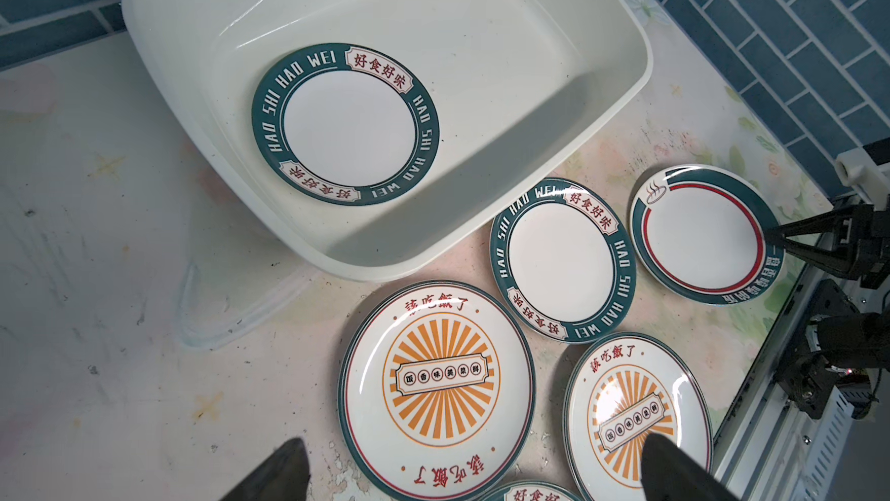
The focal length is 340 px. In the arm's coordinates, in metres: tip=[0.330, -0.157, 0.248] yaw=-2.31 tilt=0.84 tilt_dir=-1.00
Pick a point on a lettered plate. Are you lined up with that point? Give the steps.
Lettered plate: pixel (437, 387)
Going straight down, the gripper lands at: (405, 391)
Gap right in the picture ≈ 0.028 m
Gap up in the picture ≈ 0.003 m
Picture right, in the arm's axes = (cos(yaw), sin(yaw)) = (cos(-2.31), sin(-2.31)) = (-0.674, -0.739)
Picture up, in the arm's axes = (-sin(yaw), cos(yaw)) = (0.739, -0.674)
Move = gap right * picture right + gap up * picture up = 0.028 * (-0.674, -0.739) + 0.003 * (0.739, -0.674) = (-0.017, -0.023) m
Target = tip + move = (0.330, -0.157) + (-0.017, -0.023) = (0.313, -0.180) m
Distance to move = sqrt((-0.017)^2 + (-0.023)^2) = 0.029 m
Lined up (within 0.02 m)? 0.029 >= 0.02, so no
